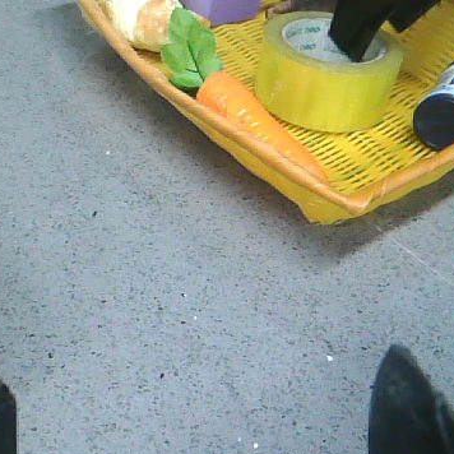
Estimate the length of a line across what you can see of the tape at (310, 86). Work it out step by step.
Physical size ≈ 10.3 cm
Opposite edges: (262, 52), (389, 94)
Size in pixels = √((389 − 262)² + (94 − 52)²) = 134 px
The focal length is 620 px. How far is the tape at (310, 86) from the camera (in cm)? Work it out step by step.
Depth = focal length × physical size / size in pixels = 620 × 10.3 / 134 = 47.7 cm
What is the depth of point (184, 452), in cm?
30.8
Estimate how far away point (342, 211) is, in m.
0.377
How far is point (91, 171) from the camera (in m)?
0.450
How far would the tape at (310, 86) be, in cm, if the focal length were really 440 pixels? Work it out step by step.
Depth = focal length × physical size / size in pixels = 440 × 10.3 / 134 = 33.8 cm
